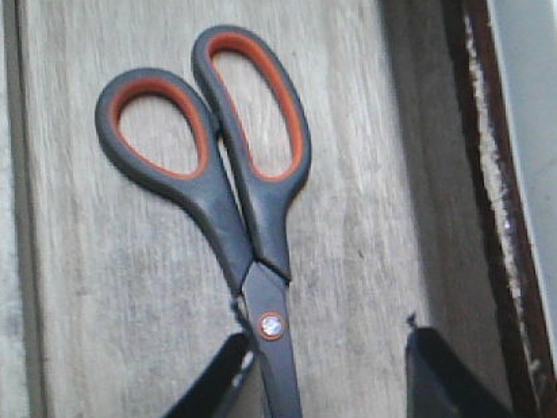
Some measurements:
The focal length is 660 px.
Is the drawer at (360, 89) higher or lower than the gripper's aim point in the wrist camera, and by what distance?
1.5 cm up
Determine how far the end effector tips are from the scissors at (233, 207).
13.8 cm
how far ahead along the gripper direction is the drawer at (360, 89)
18.2 cm
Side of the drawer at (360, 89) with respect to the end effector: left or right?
Right
